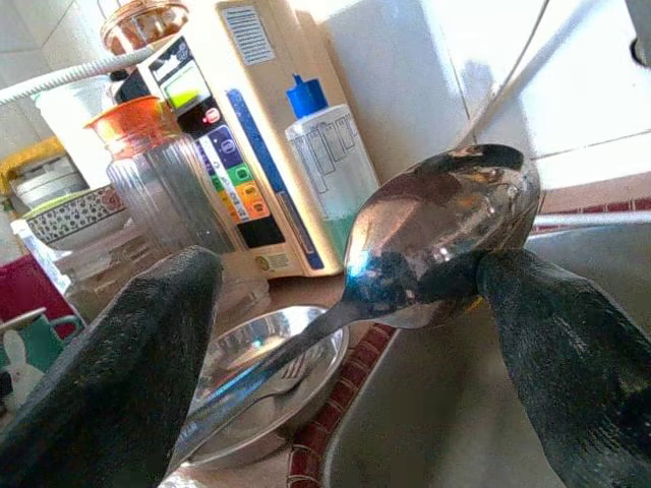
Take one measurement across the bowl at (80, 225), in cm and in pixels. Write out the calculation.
Actual size ~ 5.3 cm
Edge pixels: (66, 195), (89, 243)
Size in pixels = sqrt((89 - 66)**2 + (243 - 195)**2) = 53 px
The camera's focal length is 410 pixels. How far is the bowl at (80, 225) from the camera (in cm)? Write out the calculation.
Distance = focal length * actual size / size in pixels = 410 * 5.3 / 53 = 41.0 cm
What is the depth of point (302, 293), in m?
0.444
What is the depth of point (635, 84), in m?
0.361
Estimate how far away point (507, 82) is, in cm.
40.6
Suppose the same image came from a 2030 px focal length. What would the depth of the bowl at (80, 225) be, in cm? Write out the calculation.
Distance = focal length * actual size / size in pixels = 2030 * 5.3 / 53 = 203.0 cm
